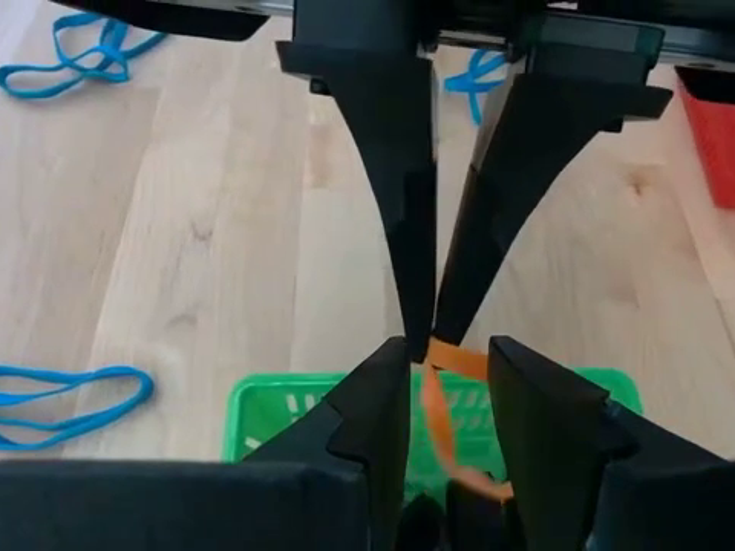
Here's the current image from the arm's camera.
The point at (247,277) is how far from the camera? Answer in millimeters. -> 263 millimeters
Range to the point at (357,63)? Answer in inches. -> 3 inches
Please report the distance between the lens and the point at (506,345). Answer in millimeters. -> 100 millimeters
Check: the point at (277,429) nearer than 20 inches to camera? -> yep
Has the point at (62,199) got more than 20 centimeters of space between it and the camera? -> yep
